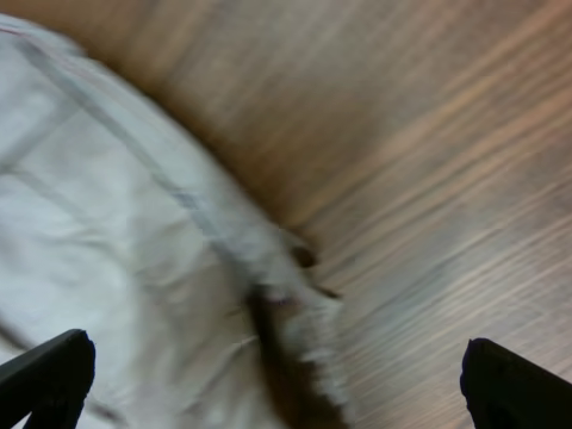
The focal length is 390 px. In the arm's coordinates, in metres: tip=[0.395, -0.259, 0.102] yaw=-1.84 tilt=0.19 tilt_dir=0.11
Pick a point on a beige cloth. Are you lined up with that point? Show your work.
Beige cloth: at (79, 225)
Spot straight below the gripper: (295, 221)
Offset right in the image ~ -0.112 m
Offset up in the image ~ -0.003 m
Image right, in the arm's axes = (cos(yaw), sin(yaw)) = (cos(-1.84), sin(-1.84)) = (-0.266, -0.964)
Image up, in the arm's axes = (-sin(yaw), cos(yaw)) = (0.964, -0.266)
Move = offset right * image right + offset up * image up = -0.112 * (-0.266, -0.964) + (-0.003) * (0.964, -0.266) = (0.027, 0.109) m
Target = tip + move = (0.395, -0.259) + (0.027, 0.109) = (0.422, -0.150) m
Distance to move = sqrt(0.027**2 + 0.109**2) = 0.112 m
Lined up (within 0.02 m)? 0.112 >= 0.02, so no
